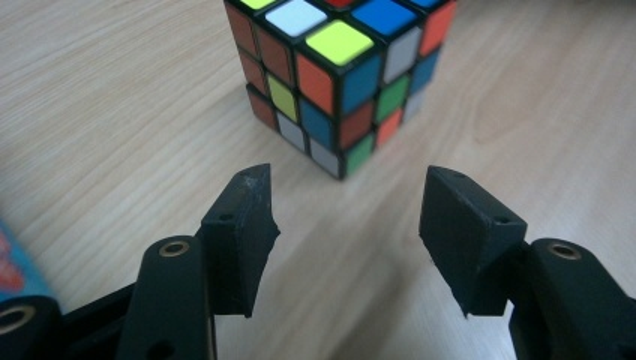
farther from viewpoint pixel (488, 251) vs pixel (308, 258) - Pixel (308, 258)
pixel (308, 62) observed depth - 97 mm
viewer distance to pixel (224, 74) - 169 mm
